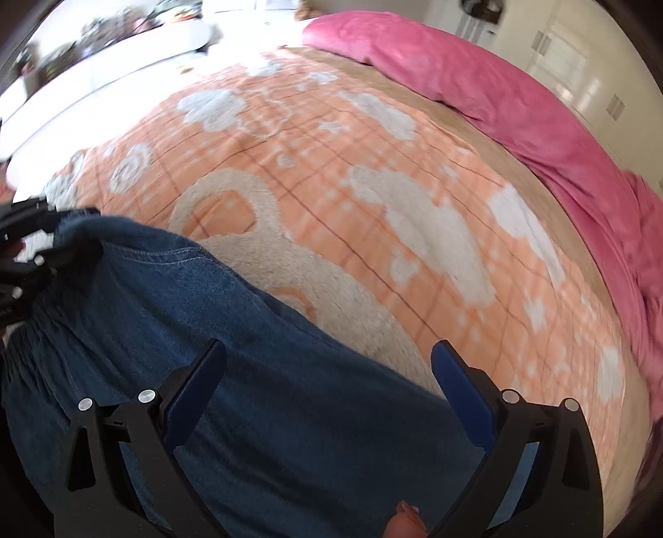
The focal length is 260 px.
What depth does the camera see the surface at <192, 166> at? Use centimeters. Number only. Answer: 20.7
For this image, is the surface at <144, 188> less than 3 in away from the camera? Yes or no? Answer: no
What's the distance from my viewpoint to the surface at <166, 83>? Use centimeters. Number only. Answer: 30.4
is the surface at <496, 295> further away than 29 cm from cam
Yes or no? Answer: no
